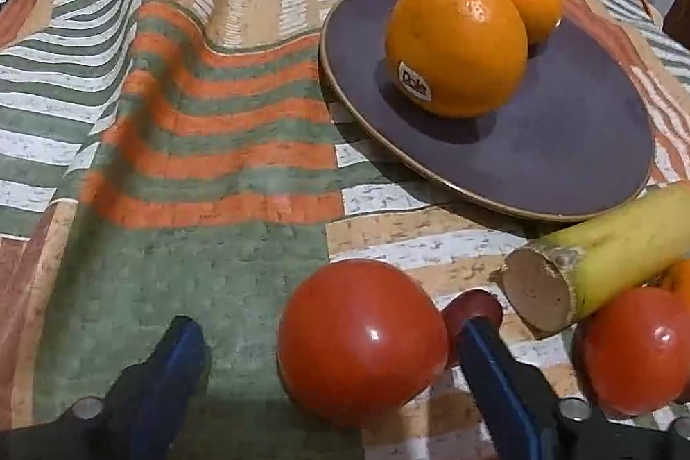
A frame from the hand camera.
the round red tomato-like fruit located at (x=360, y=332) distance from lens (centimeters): 10
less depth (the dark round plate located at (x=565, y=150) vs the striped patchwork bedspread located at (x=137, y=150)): striped patchwork bedspread
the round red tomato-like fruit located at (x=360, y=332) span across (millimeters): 46
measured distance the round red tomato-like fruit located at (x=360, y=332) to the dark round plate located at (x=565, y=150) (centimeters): 15
